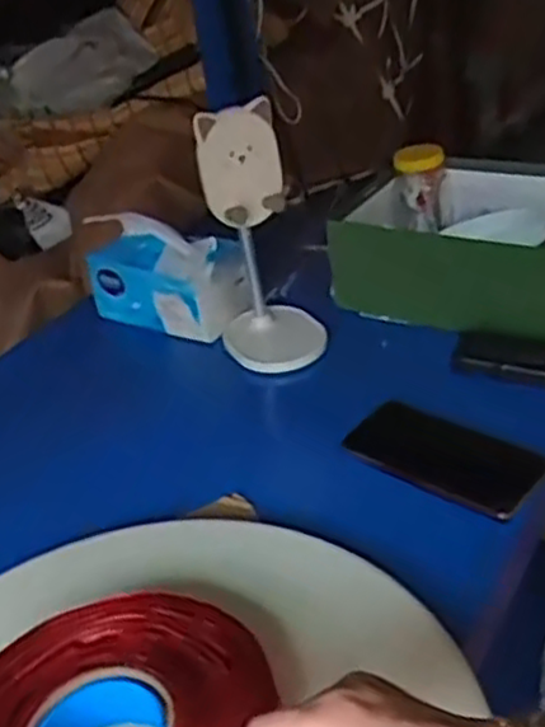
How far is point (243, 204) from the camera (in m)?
0.805
